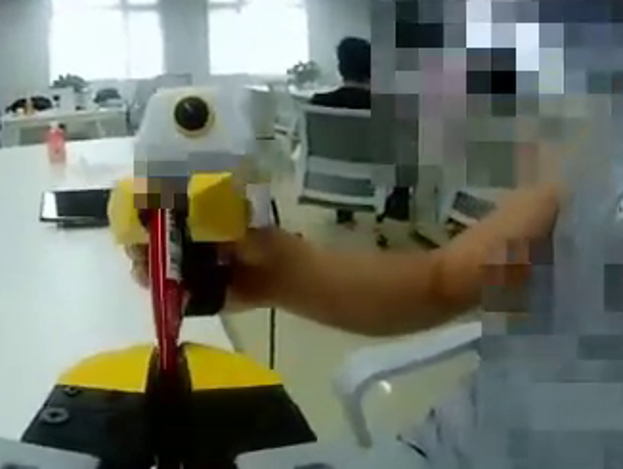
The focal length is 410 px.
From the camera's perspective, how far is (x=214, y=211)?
13.5 centimetres

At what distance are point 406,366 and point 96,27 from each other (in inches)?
187.08

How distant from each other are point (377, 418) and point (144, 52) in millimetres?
4650

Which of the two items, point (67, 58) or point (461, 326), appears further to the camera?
point (67, 58)

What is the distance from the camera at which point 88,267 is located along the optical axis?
58.8 centimetres

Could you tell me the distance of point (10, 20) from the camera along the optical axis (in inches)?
125.63

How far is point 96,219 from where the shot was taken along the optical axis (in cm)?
72.9

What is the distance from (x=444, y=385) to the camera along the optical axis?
550 mm

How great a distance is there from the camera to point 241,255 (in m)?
0.27

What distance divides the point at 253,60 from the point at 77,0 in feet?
7.46

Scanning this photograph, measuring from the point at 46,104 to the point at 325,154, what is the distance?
2527mm

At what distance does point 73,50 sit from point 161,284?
4.87 m

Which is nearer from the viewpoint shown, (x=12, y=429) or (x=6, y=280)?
(x=12, y=429)

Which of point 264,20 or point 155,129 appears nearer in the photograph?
point 155,129

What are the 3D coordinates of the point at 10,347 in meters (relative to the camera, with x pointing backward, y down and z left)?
(-0.377, 0.157, 0.343)

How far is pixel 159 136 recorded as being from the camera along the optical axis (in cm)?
22.8

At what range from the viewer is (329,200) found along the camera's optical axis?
2079 mm

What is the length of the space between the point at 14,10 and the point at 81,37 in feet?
3.11

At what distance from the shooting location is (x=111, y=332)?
0.45 m

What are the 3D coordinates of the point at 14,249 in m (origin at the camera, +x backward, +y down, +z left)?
(-0.595, 0.049, 0.531)

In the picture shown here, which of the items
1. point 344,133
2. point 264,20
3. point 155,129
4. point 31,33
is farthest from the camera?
point 264,20

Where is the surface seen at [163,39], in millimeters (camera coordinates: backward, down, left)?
(-4060, -2259, 1643)

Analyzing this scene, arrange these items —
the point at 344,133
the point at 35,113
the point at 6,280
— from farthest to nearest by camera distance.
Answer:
1. the point at 35,113
2. the point at 344,133
3. the point at 6,280
